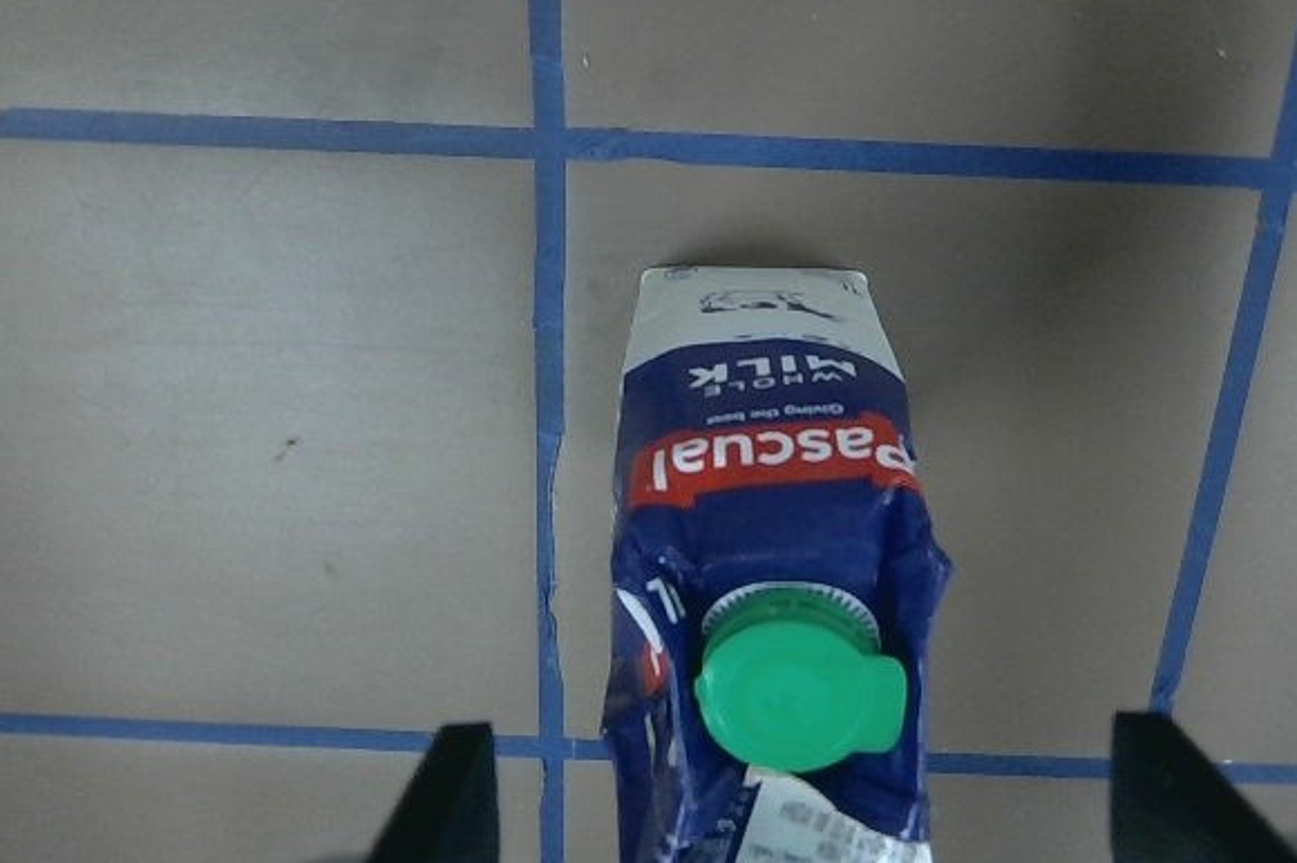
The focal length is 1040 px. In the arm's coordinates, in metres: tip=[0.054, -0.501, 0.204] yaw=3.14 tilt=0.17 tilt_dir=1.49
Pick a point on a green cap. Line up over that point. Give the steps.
Green cap: pixel (799, 698)
Spot straight below the gripper: (791, 682)
Offset right in the image ~ 0.001 m
Offset up in the image ~ -0.003 m
Image right, in the arm's axes = (cos(yaw), sin(yaw)) = (cos(3.14), sin(3.14)) = (-1.000, 0.002)
Image up, in the arm's axes = (-sin(yaw), cos(yaw)) = (-0.002, -1.000)
Move = offset right * image right + offset up * image up = 0.001 * (-1.000, 0.002) + (-0.003) * (-0.002, -1.000) = (-0.001, 0.003) m
Goal = tip + move = (0.054, -0.501) + (-0.001, 0.003) = (0.053, -0.498) m
Length of the move = sqrt((-0.001)**2 + 0.003**2) = 0.003 m
Lined up before moving (within 0.02 m)? 0.003 < 0.02, so yes
